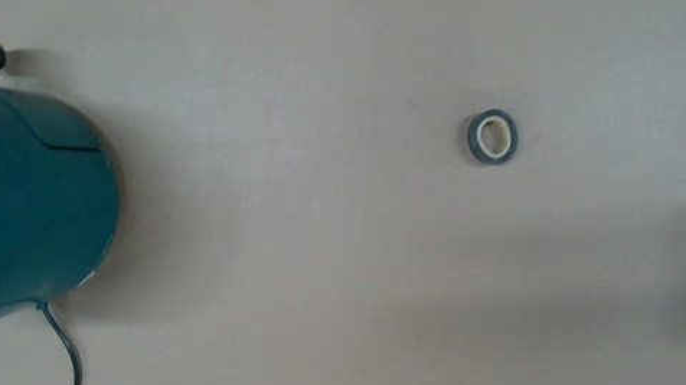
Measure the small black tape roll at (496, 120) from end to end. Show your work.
Physical size ≈ 5.5 cm
Edge pixels: (492, 110), (492, 163)
Size in pixels = 163 − 110 = 53 px
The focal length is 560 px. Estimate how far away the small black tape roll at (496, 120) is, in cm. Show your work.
Distance = focal length × physical size / size in pixels = 560 × 5.5 / 53 = 58.1 cm
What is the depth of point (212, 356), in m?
0.635
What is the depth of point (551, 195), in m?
0.595
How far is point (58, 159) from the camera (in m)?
0.489
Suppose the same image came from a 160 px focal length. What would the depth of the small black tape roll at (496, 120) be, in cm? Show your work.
Distance = focal length × physical size / size in pixels = 160 × 5.5 / 53 = 16.6 cm
